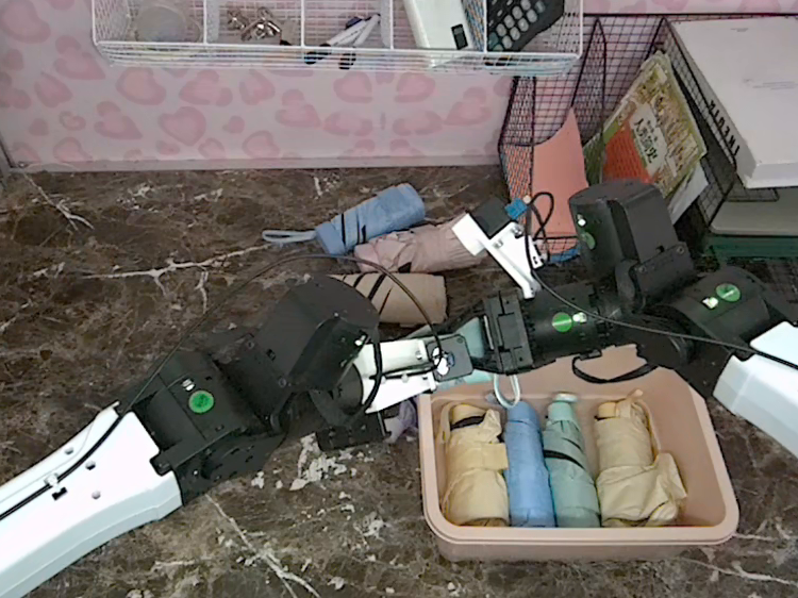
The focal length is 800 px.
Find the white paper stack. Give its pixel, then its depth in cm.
(788, 115), 94.3 cm
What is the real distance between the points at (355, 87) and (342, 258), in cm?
25.4
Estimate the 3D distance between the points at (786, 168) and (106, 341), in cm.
85.5
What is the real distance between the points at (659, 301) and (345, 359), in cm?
23.9
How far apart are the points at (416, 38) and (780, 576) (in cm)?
71.0
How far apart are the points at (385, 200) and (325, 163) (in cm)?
15.1
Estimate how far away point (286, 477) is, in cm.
91.6
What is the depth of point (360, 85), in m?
1.165
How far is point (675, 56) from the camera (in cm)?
102.4
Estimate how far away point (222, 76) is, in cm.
115.6
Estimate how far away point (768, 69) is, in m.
0.997
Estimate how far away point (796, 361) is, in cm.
50.6
